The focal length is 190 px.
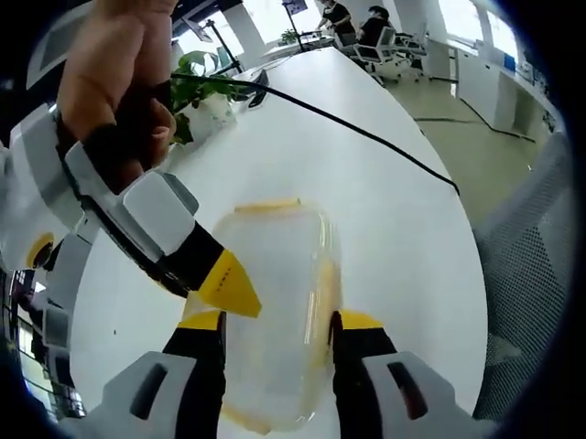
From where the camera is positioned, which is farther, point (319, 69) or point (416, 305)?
point (319, 69)

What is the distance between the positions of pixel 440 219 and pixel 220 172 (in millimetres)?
391

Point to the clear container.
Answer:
[275, 306]

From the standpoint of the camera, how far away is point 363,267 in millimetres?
184

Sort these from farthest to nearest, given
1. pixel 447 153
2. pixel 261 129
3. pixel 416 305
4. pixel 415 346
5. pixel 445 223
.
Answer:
pixel 447 153 > pixel 261 129 > pixel 445 223 > pixel 416 305 > pixel 415 346

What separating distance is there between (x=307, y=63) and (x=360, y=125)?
756 millimetres

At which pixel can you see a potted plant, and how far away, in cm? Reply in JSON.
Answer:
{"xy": [197, 87], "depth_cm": 40.1}

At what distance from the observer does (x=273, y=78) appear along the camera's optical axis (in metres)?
0.721

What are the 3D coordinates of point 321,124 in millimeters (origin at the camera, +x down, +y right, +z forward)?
(-193, 65, 348)

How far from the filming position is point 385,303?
0.514ft

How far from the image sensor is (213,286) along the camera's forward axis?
2.95 inches

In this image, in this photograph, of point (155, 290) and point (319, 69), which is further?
point (319, 69)

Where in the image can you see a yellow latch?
(267, 207)

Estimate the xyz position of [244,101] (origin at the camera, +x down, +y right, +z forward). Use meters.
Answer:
(-0.454, -0.170, 0.620)

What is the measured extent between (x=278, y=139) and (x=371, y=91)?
284 mm

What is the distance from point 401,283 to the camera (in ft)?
0.523

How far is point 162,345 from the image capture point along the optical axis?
0.669 feet

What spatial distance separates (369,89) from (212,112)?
445 mm

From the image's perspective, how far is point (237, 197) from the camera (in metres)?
0.310

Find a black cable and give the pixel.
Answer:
(364, 132)

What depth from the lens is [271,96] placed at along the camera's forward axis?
1.797 feet
